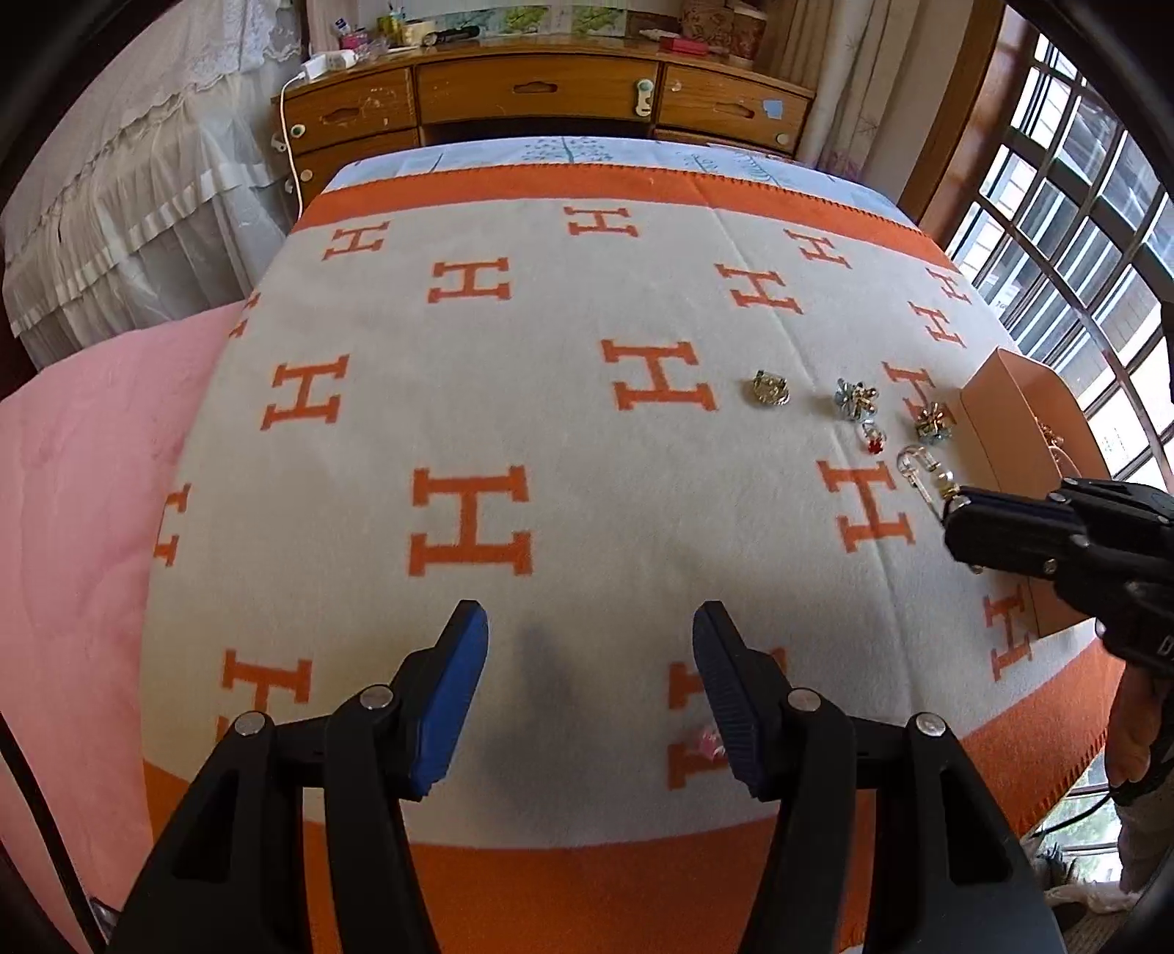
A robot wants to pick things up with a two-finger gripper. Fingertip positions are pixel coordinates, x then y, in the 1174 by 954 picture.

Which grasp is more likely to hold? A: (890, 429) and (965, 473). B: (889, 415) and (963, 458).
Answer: B

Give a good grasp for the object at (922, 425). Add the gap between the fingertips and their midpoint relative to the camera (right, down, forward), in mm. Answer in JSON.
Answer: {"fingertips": [[904, 420], [949, 440]], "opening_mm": 38, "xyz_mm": [194, -38, 199]}

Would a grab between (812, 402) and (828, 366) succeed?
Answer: No

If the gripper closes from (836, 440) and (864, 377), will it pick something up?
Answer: Yes

